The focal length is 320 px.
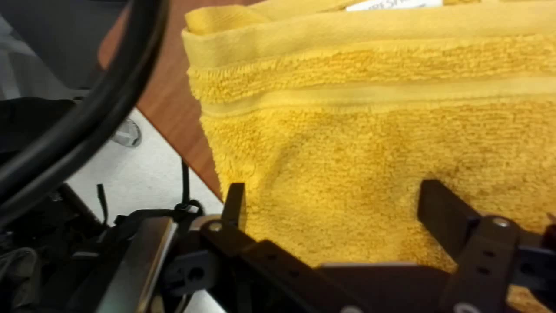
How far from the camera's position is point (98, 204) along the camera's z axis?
1092 millimetres

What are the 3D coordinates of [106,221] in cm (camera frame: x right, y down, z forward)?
(-58.7, 21.3, 107.8)

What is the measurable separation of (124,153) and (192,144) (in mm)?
935

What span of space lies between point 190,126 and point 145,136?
0.873m

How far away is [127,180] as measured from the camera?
3.432 feet

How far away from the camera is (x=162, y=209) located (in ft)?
3.347

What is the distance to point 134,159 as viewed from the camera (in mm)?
1027

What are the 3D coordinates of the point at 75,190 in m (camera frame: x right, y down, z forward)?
(-0.709, 0.112, 1.109)

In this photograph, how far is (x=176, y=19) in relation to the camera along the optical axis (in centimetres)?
20.4

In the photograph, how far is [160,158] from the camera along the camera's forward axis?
1002 millimetres

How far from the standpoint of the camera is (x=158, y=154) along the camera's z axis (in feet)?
3.287

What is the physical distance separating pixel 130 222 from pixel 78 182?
286mm

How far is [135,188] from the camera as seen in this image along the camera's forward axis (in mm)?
1043

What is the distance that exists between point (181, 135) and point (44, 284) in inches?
31.56

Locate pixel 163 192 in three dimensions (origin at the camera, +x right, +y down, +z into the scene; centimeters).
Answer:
(-37.0, 11.0, 101.7)

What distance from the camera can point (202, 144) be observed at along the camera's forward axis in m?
0.212
